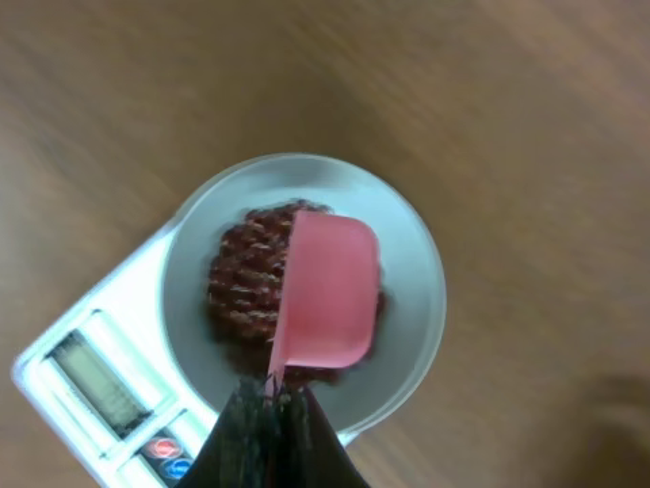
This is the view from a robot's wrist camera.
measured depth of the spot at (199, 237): 20.2 centimeters
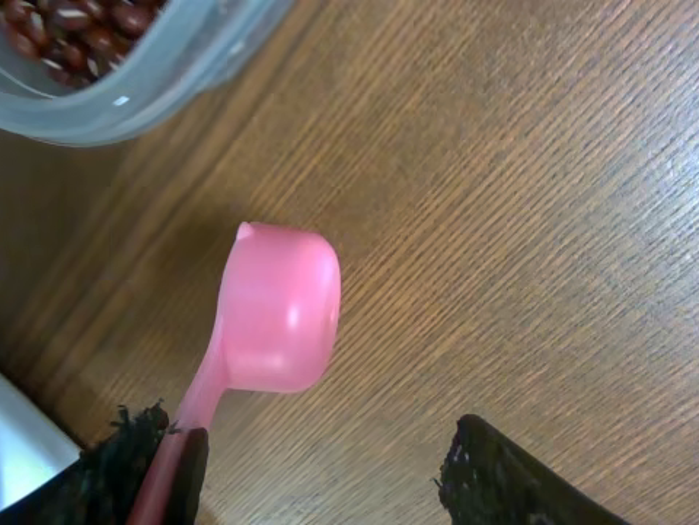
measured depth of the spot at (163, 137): 16.8 centimeters
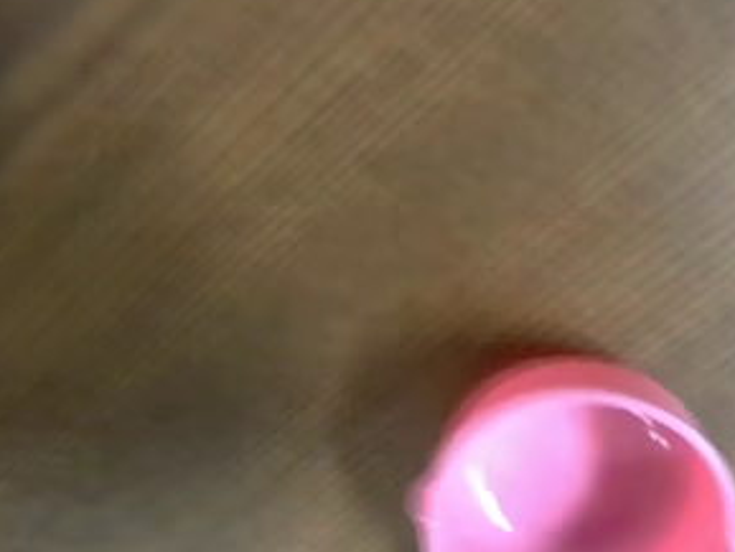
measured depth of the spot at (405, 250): 13.8 centimeters
